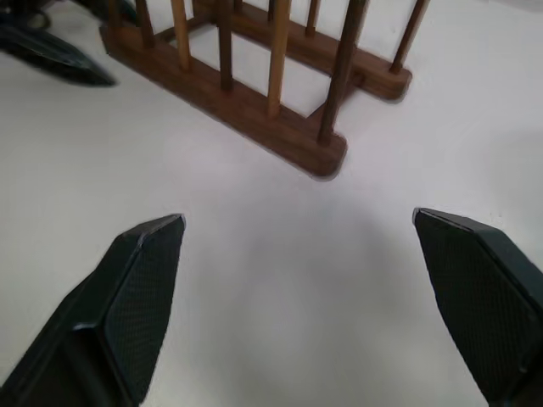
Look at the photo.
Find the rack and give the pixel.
(254, 109)
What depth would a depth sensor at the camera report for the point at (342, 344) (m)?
0.139 m
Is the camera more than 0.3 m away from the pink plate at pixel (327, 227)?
I can't find the pink plate in this picture.
